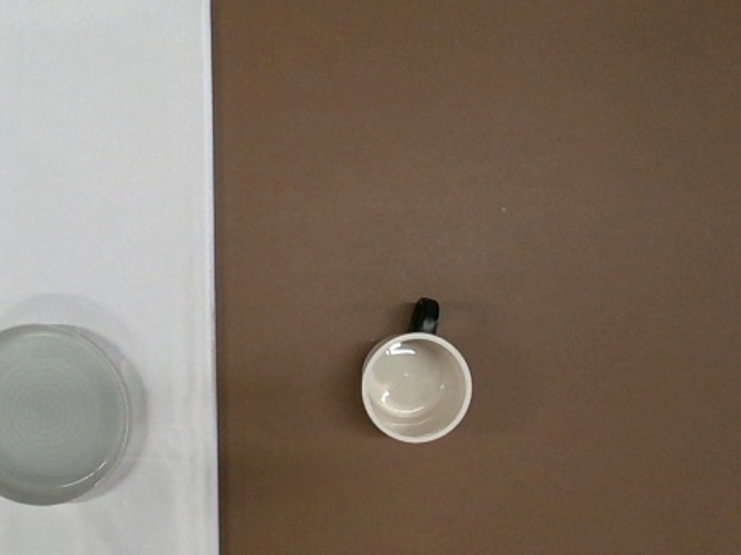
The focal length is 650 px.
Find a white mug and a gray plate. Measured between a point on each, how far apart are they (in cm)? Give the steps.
White mug: at (414, 389), depth ≈ 63.8 cm
Gray plate: at (42, 412), depth ≈ 65.0 cm
Offset across the image ≈ 37.6 cm
Depth offset = 65.0 - 63.8 = 1.2 cm
Straight-line distance = √(offset across the image² + depth offset²) = √(37.6² + 1.2²) = 37.6 cm
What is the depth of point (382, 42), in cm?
61.7
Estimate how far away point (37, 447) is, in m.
0.65
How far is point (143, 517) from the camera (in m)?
0.66
